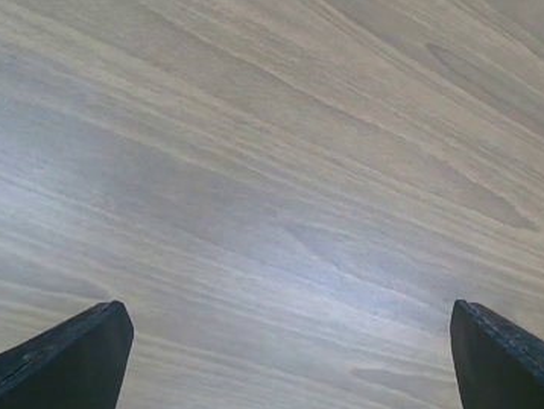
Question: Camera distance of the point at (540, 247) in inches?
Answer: About 16.2 inches

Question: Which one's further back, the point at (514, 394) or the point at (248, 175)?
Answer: The point at (248, 175)

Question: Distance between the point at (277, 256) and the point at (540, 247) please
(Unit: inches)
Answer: About 7.9 inches

